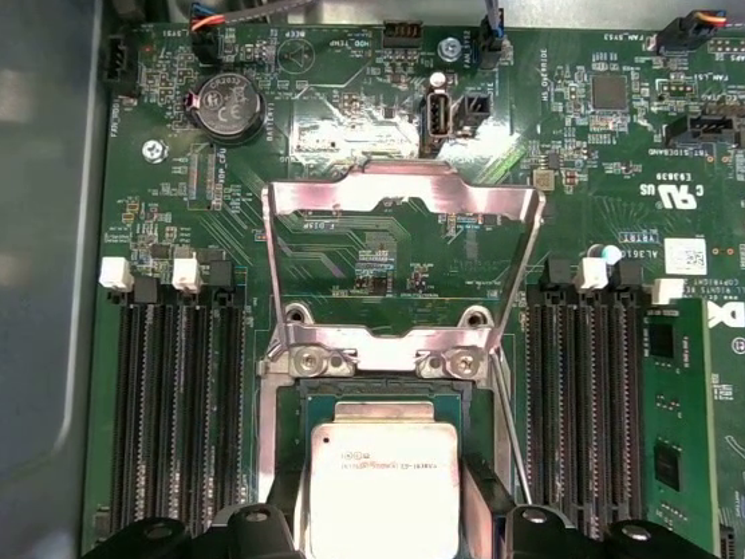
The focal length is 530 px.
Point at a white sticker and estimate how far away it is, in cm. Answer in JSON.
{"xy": [685, 258], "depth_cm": 16.6}
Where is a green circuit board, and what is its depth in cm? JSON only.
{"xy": [584, 102], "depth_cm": 17.1}
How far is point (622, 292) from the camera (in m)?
0.15
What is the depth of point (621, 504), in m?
0.15
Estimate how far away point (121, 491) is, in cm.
15.7
